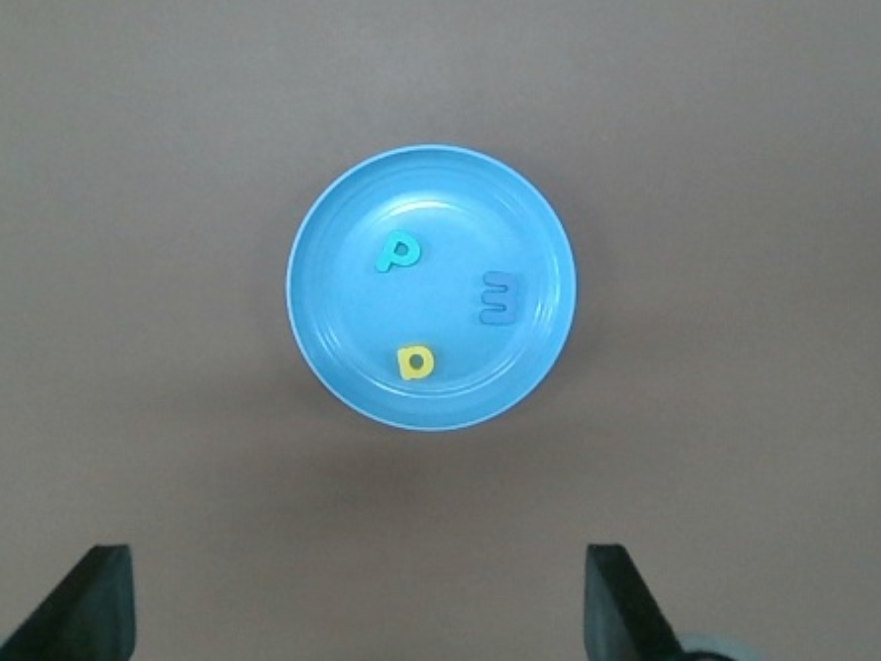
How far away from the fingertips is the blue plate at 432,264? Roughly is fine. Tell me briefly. The distance from the fingertips to the blue plate at 432,264 is 15 in.
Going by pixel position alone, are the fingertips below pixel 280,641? No.
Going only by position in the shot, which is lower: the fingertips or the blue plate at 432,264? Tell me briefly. In the shot, the fingertips appear lower than the blue plate at 432,264.
